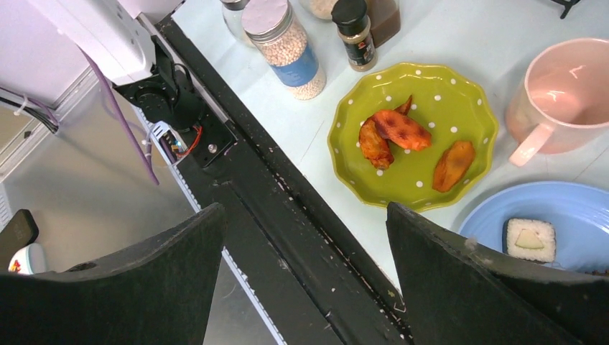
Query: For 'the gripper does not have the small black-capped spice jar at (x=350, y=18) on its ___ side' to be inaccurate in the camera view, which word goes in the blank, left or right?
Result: right
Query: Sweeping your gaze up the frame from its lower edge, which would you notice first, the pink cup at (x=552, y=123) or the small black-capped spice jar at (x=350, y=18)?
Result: the pink cup
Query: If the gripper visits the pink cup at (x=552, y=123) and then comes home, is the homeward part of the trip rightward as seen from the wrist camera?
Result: no
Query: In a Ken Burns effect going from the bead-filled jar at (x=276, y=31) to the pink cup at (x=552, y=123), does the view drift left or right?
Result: right
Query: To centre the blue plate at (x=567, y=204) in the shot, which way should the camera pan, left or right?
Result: right
